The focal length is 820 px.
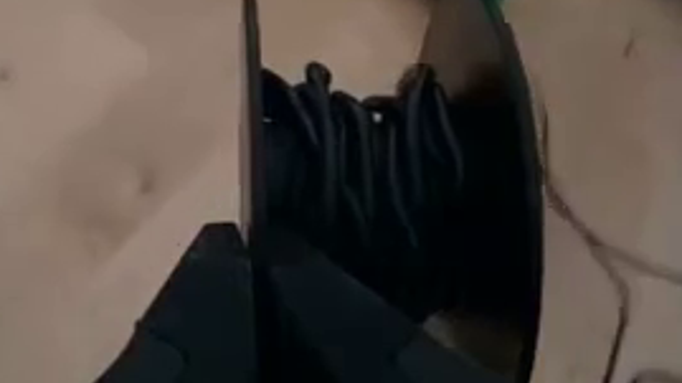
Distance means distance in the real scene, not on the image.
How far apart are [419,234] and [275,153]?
0.025 m

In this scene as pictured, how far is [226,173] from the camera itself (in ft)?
1.054

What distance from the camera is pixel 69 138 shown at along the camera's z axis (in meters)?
0.297

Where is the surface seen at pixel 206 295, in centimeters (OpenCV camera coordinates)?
(-1.4, 1.0, 8.2)

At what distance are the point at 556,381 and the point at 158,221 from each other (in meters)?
0.162

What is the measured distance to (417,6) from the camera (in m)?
0.446

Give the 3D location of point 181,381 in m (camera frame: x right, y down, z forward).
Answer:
(-0.013, 0.015, 0.066)

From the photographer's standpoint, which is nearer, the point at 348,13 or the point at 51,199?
the point at 51,199

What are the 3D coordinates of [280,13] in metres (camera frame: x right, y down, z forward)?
(-0.030, -0.086, 0.394)

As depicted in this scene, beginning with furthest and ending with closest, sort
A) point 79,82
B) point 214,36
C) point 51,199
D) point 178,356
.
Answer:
point 214,36 > point 79,82 > point 51,199 > point 178,356

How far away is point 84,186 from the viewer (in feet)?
0.942

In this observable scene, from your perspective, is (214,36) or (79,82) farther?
(214,36)

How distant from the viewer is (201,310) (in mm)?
79

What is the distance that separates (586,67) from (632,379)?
7.52 inches

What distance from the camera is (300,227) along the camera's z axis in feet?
0.401

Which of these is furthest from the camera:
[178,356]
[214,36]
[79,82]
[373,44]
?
[373,44]

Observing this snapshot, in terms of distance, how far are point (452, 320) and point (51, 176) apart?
0.631ft

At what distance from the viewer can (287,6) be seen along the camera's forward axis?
399 millimetres

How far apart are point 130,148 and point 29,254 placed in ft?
0.206

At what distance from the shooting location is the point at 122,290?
0.271 metres

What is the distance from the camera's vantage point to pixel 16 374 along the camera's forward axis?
23.9cm

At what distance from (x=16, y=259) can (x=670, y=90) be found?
38.7cm

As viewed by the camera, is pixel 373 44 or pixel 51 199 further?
pixel 373 44
